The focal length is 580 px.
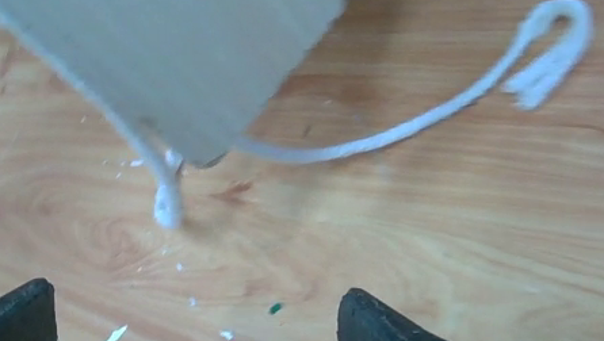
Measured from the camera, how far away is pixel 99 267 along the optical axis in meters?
0.298

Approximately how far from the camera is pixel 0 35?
18.83 inches

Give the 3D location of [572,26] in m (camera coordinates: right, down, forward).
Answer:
(0.103, -0.055, 0.247)

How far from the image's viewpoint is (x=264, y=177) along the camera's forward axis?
28.0cm

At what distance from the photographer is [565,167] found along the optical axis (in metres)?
0.225

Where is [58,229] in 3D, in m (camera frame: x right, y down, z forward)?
(-0.144, 0.034, 0.326)

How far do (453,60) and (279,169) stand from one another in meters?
0.089

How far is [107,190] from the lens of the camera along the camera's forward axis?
1.063 ft

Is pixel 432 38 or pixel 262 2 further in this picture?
pixel 432 38

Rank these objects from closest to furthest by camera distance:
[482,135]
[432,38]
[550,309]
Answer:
[550,309] → [482,135] → [432,38]

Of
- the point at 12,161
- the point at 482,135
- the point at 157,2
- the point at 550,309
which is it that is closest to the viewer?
the point at 157,2

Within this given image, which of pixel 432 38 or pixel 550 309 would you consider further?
pixel 432 38

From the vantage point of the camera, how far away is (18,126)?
15.67 inches

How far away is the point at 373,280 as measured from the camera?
0.762ft

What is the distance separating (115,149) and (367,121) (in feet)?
0.510

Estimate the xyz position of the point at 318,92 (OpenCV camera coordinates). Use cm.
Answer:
(0.7, -3.7, 29.2)

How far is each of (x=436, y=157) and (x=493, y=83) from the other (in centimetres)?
3.8

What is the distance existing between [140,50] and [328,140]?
0.131 m

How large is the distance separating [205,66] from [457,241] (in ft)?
0.384

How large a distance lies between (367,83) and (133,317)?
15.9 cm

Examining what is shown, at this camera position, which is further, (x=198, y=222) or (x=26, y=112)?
(x=26, y=112)

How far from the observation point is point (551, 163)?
0.747 feet

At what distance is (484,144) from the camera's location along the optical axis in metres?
0.243
